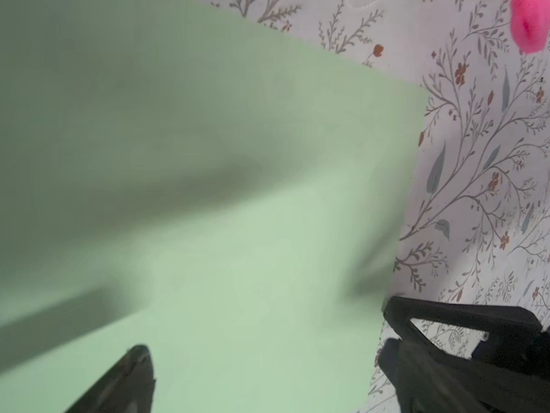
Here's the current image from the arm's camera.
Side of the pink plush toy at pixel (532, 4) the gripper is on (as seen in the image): left
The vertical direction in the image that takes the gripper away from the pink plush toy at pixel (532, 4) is down.
